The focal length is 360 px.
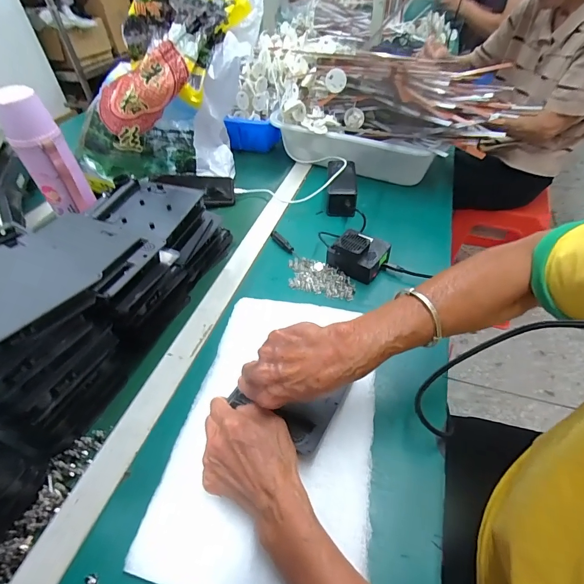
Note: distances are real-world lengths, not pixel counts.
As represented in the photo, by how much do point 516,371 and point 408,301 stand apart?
1164 mm

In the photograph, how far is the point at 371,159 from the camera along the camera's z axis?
71.0 cm

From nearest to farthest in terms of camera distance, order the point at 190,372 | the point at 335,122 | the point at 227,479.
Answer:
the point at 227,479 < the point at 190,372 < the point at 335,122

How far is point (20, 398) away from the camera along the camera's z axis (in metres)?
0.311

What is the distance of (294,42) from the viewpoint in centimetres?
96.4

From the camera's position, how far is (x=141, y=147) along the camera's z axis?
0.679m

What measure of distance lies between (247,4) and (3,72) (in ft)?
5.682

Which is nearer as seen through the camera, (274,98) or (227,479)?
(227,479)

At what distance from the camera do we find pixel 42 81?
182.6 cm

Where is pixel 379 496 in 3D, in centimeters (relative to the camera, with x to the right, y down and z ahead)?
(8.2, 19.2, 33.5)

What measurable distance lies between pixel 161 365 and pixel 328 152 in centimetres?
53.4

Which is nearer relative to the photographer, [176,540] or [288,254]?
[176,540]

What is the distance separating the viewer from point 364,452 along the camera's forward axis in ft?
1.184

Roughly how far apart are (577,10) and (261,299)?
1097mm

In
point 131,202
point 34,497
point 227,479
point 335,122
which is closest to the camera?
point 227,479

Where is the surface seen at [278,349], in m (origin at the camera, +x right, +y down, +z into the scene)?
(-0.013, 0.053, 0.330)

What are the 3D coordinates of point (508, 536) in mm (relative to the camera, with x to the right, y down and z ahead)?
(188, 212, 311)

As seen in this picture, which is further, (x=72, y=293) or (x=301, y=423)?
(x=301, y=423)

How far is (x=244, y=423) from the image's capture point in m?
0.326

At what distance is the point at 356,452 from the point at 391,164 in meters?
0.554

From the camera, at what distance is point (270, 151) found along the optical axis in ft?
2.832

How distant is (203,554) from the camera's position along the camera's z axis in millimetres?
303

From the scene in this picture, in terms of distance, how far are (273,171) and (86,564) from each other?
28.99 inches
